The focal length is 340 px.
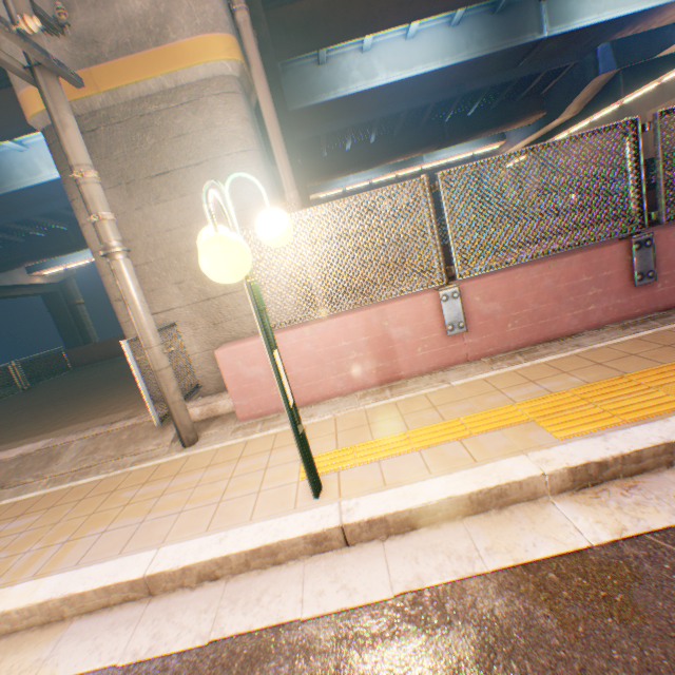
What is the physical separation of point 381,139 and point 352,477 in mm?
26331

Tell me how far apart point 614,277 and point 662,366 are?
1.51 metres

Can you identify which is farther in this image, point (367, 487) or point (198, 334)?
point (198, 334)

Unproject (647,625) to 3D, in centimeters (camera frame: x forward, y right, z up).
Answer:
(148, 136, -127)

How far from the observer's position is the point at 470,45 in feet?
43.3

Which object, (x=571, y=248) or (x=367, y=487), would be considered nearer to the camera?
(x=367, y=487)

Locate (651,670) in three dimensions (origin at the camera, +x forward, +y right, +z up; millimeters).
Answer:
(1345, 1250, -1326)

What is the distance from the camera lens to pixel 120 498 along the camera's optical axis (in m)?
3.35

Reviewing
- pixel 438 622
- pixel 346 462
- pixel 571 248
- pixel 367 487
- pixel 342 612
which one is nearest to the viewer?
pixel 438 622

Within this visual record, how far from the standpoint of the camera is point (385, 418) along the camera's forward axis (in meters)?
3.49

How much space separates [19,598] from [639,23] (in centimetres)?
2424

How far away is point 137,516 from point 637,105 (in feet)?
118

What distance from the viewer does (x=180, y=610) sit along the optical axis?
2.16 m

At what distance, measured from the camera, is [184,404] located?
402cm

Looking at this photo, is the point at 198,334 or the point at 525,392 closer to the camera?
the point at 525,392

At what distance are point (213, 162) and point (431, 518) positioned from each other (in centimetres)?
536

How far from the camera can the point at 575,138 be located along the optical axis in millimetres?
3600

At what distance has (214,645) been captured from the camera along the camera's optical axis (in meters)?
1.90

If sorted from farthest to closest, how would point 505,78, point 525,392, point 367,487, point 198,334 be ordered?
point 505,78 → point 198,334 → point 525,392 → point 367,487

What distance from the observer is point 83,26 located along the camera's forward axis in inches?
181

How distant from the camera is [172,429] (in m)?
4.44

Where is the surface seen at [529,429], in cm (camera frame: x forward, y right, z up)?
(268, 153, -73)

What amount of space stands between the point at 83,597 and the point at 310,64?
16514mm
